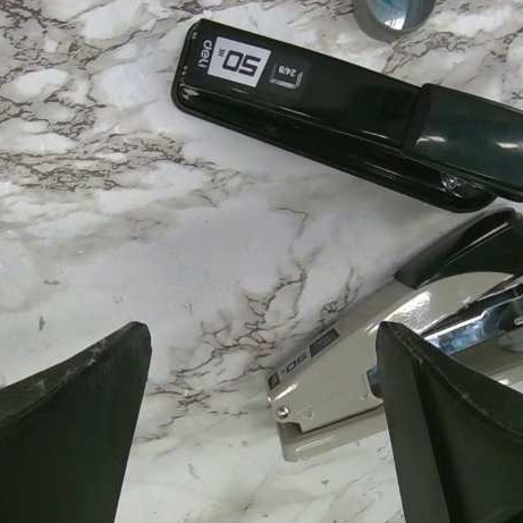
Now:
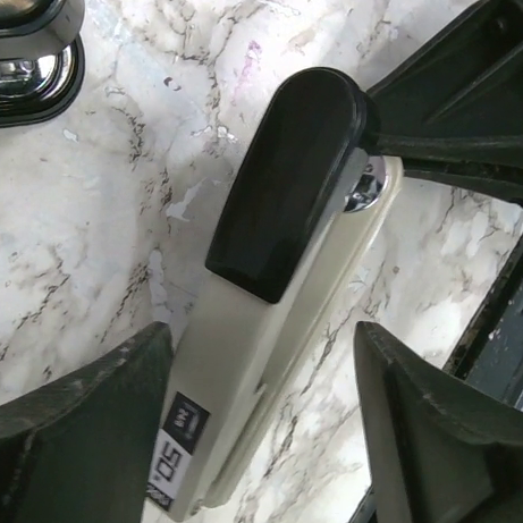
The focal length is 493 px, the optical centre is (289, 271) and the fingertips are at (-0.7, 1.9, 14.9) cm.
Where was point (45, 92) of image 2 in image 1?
[471, 200]
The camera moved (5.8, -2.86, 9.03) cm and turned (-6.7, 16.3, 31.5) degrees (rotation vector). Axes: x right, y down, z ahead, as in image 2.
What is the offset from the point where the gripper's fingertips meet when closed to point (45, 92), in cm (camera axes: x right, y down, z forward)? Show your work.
In image 1: (471, 200)
Lens distortion: small
With the camera's turn undone = (471, 200) rotated by (6.7, -16.3, -31.5) degrees = (256, 100)
Disparity in x = 256 - 45 = 211 px
Pixels from centre = 256 - 289 = -33 px
Depth = (focal length × move right - pixels from centre × move ahead) / disparity = (493 × 5.8 - (-33) × 9.03) / 211 = (2859.4 - (-297.99)) / 211 = 3157.39 / 211 = 15.0 cm
Right of the camera = (x - centre x) × depth / focal length = (45 - 289) × 15.0 / 493 = -7.4 cm
Down from the camera = (y - centre y) × depth / focal length = (92 - 271) × 15.0 / 493 = -5.4 cm
From the fingertips = (right, down, depth) - fingertips = (-7.4, -5.4, 15.0) - (-0.7, 1.9, 14.9) = (-6.7, -7.3, 0.1) cm
Is that point where the fingertips would close? no
